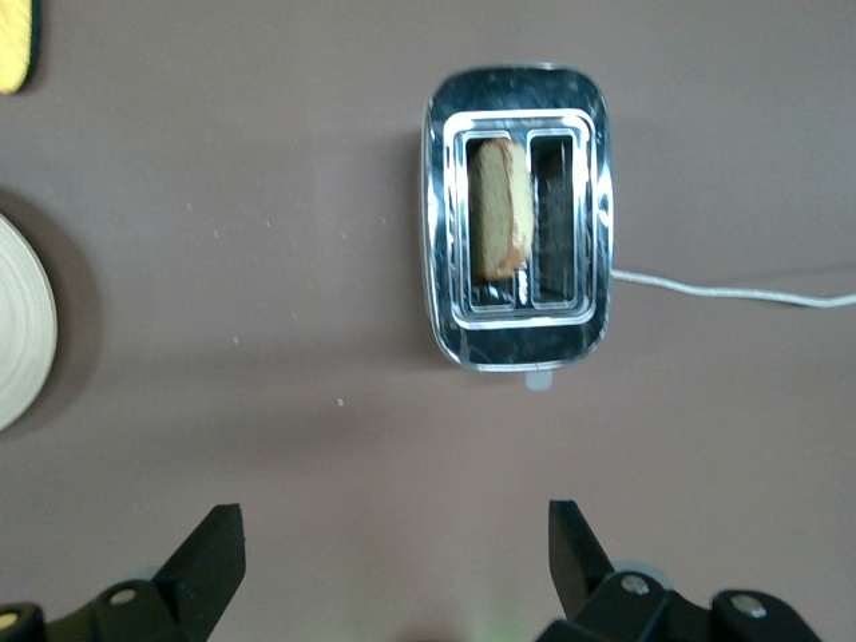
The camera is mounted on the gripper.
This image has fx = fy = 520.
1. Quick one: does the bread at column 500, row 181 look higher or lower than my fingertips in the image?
The bread at column 500, row 181 is higher in the image.
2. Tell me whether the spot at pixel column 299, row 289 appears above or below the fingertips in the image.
The spot at pixel column 299, row 289 appears above the fingertips in the image.
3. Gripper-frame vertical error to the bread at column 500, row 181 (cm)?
It's 14.0 centimeters up in the gripper's frame.
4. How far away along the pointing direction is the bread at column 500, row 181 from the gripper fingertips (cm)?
Roughly 24.4 centimeters ahead of the tips.
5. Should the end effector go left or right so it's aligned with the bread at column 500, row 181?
Looks like right.
